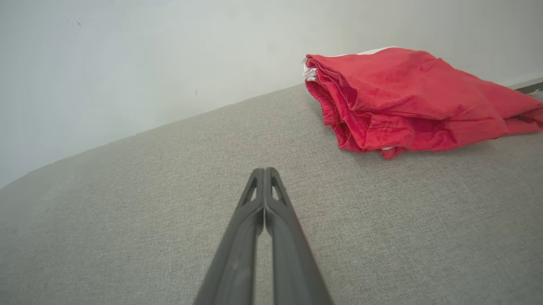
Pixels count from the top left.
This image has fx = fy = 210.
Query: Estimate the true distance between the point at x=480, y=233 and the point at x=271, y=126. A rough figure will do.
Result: About 0.26 m.
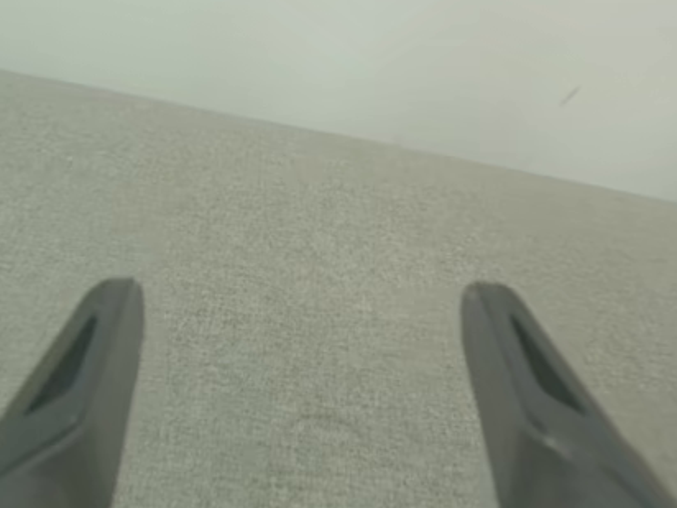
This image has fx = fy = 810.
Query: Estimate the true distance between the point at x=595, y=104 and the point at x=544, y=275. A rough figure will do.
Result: About 0.35 m.
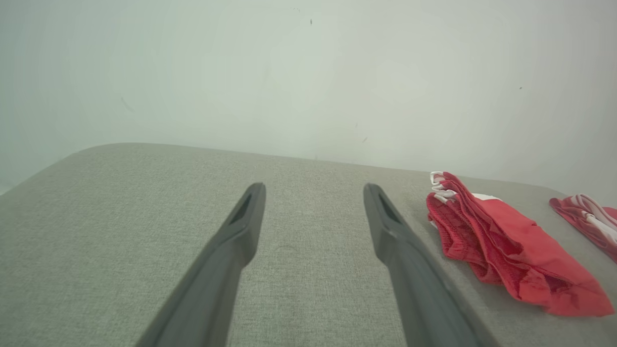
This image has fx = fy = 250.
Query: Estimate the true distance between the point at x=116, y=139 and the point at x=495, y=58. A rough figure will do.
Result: About 0.97 m.
